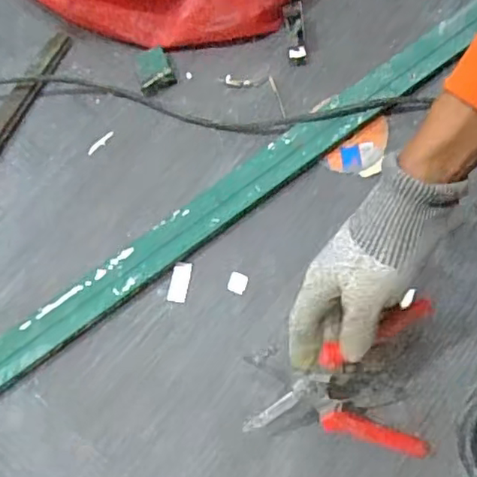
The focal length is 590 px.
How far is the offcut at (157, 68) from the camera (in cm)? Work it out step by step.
Edge pixels: (150, 48), (160, 90)
Actual span: about 4.5 cm
Span in pixels = sqrt((160 - 150)^2 + (90 - 48)^2) = 43 px
Distance from the camera = focal length * actual span / span in pixels = 590 * 4.5 / 43 = 61.7 cm
